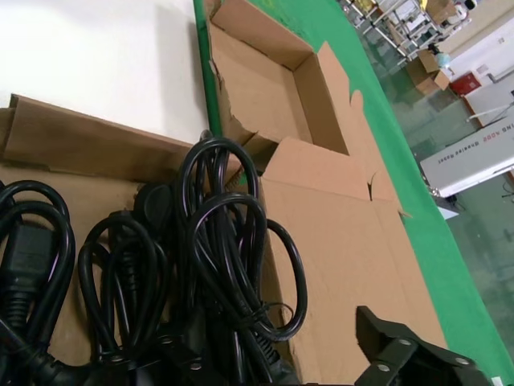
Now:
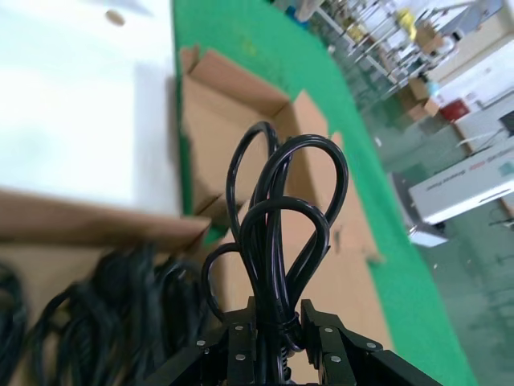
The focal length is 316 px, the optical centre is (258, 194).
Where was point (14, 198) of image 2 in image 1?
[52, 111]
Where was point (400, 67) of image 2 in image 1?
[409, 38]
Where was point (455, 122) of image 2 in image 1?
[465, 97]
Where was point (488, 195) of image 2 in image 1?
[502, 166]
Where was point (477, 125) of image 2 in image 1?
[488, 99]
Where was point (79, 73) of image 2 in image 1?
[99, 9]
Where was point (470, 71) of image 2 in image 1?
[482, 41]
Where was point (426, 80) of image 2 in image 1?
[436, 52]
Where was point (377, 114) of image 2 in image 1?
[386, 89]
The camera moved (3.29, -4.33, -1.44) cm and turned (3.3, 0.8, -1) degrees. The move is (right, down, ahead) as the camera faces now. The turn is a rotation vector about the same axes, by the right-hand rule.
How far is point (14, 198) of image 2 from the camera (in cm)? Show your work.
In image 1: (52, 111)
Lens distortion: small
With the camera's turn undone = (52, 111) rotated by (-3.3, -0.8, 1) degrees = (50, 126)
Parallax in y = 126 − 198 = -72 px
Pixels from centre = 126 − 194 = -68 px
Depth = (focal length × move down − pixels from centre × move ahead) ÷ parallax = (316 × (-4.33) − (-68) × (-1.44)) ÷ (-72) = (-1368.28 − 97.92) ÷ (-72) = -1466.2 ÷ (-72) = 20.4 cm
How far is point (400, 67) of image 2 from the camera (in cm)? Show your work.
In image 1: (409, 38)
Lens distortion: small
With the camera's turn undone = (409, 38) rotated by (-3.3, -0.8, 1) degrees = (402, 63)
Parallax in y = 63 − 67 = -4 px, too small to triangulate
Estimated depth ≈ 496.7 cm
